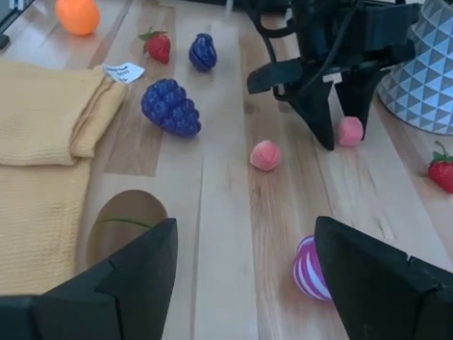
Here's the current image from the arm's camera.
> With respect to the gripper, is the strawberry near column 448, row 167 located on the left or on the right? Use a full sentence.
Horizontally, the strawberry near column 448, row 167 is offset from the gripper to the right.
> Are my finger tips less than 8 cm off from the small pink ball near column 266, row 150?
No.
> Along the approach axis only, how far from the fingertips to the strawberry near column 448, row 167? Use a full sentence.
Moving straight along its axis, the tool tip reaches the level of the strawberry near column 448, row 167 after 19.8 cm.
